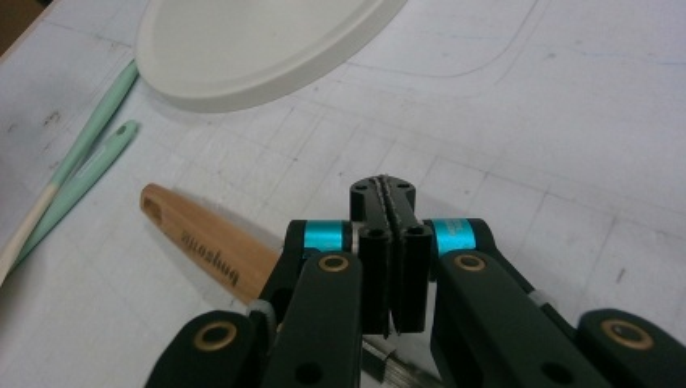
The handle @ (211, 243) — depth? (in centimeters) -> About 14.3 cm.
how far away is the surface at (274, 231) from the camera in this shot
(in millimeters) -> About 147 mm.
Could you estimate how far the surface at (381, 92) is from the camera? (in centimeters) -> About 15.8 cm.
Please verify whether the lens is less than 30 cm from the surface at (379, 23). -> Yes.
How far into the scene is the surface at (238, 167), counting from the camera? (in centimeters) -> About 17.1 cm.
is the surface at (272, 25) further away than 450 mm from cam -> No.
